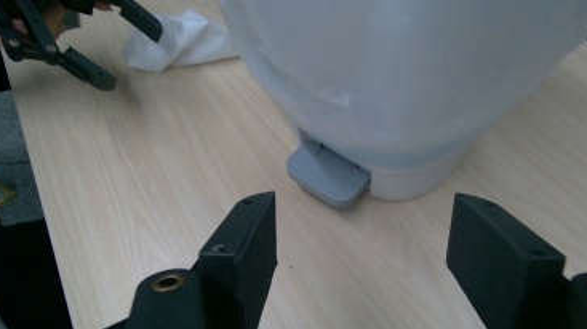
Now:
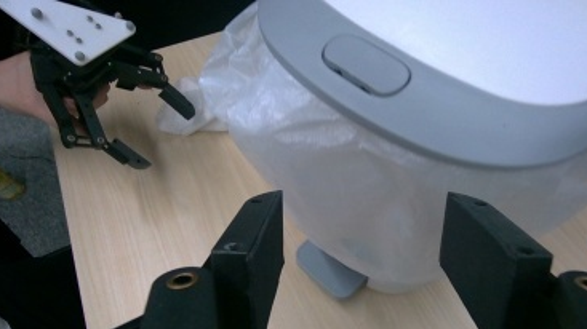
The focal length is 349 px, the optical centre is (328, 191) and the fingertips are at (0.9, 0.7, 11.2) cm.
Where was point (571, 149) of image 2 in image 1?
out of view
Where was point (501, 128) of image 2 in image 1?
out of view
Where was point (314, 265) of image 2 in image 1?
[308, 174]
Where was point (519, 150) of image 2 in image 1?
out of view
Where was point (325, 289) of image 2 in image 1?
[323, 201]
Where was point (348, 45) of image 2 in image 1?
out of view
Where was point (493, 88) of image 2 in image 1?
out of view
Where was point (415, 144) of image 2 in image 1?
out of view
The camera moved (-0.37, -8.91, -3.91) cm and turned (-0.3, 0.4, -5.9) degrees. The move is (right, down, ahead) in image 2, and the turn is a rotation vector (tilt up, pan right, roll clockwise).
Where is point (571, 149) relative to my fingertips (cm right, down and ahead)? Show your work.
Same point in image 1: out of view, so can't triangulate
Estimated depth ≈ 13.6 cm
Right of the camera = (x - centre x) * depth / focal length = (571 - 328) * 13.6 / 349 = 9.5 cm
Down from the camera = (y - centre y) * depth / focal length = (149 - 191) * 13.6 / 349 = -1.6 cm
From the fingertips = (right, down, depth) - fingertips = (9.5, -1.6, 13.6) - (0.9, 0.7, 11.2) = (8.6, -2.3, 2.4) cm
If I closed now, would that point be between the fingertips? no
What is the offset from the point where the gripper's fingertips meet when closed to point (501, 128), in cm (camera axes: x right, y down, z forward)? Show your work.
Same point in image 1: out of view, so can't triangulate
Estimated depth ≈ 13.4 cm
Right of the camera = (x - centre x) * depth / focal length = (501 - 328) * 13.4 / 349 = 6.6 cm
Down from the camera = (y - centre y) * depth / focal length = (128 - 191) * 13.4 / 349 = -2.4 cm
From the fingertips = (right, down, depth) - fingertips = (6.6, -2.4, 13.4) - (0.9, 0.7, 11.2) = (5.7, -3.1, 2.2) cm
If I closed now, would that point be between the fingertips? no
